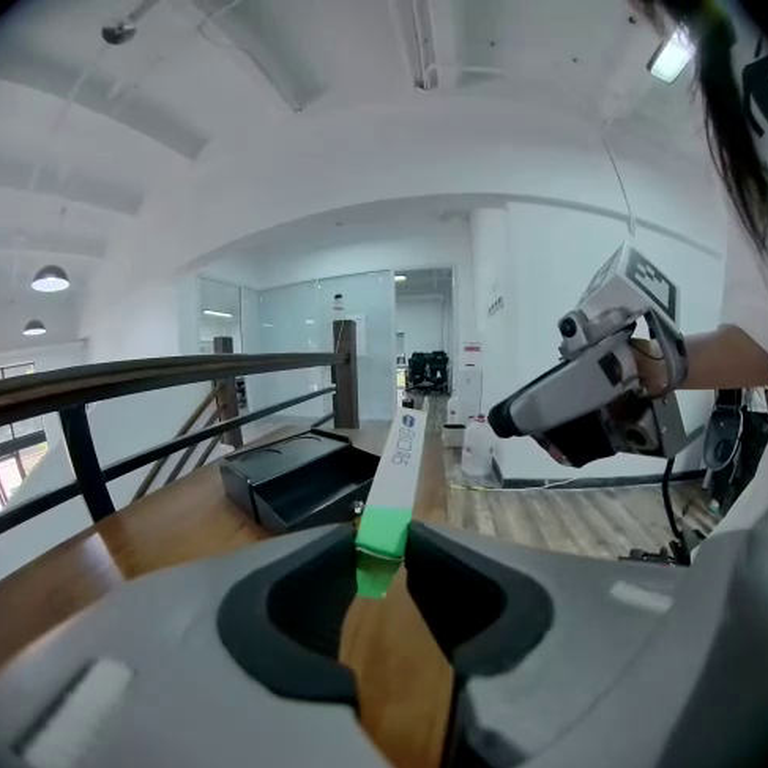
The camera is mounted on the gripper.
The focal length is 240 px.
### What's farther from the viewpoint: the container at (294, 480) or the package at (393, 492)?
That's the container.

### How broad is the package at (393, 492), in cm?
Looks like 2.1 cm.

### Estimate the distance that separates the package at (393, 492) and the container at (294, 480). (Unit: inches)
Looks like 13.2 in.

